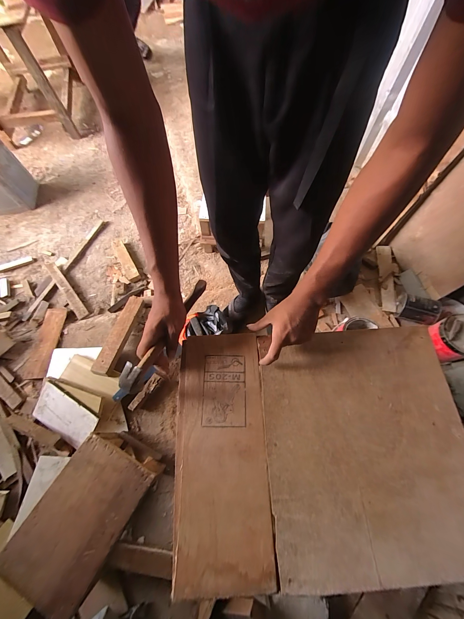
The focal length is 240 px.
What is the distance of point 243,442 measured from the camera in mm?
422

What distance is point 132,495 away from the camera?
64.1 cm

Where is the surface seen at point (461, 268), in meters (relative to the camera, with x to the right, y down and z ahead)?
(0.865, -0.153, 0.918)

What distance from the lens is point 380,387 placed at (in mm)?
449

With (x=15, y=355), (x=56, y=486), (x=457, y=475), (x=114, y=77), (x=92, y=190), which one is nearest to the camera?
(x=114, y=77)

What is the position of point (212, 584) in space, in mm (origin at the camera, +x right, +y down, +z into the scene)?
(-28, 395, 350)

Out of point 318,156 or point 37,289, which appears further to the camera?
point 37,289

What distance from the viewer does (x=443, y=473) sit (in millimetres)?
396

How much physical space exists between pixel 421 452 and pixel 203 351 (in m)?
0.412

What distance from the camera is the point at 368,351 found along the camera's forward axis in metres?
0.472

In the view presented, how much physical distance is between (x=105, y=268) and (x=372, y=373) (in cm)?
123.1

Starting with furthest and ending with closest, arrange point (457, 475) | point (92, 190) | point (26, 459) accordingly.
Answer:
point (92, 190) > point (26, 459) > point (457, 475)

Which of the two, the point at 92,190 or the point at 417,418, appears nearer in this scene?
the point at 417,418

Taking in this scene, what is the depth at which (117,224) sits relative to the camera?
140.4 centimetres

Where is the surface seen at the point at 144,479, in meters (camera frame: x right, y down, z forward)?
(-0.236, 0.458, 0.656)

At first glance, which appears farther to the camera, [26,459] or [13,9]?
[13,9]

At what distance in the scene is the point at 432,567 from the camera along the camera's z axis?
35.5 centimetres

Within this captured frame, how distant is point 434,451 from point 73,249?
156.2cm

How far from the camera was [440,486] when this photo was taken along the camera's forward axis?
389 millimetres

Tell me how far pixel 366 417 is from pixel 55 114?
229.8 centimetres

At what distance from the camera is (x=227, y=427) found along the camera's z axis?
432mm

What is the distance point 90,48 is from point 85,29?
0.043 feet

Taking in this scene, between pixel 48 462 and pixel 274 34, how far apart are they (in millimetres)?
1222
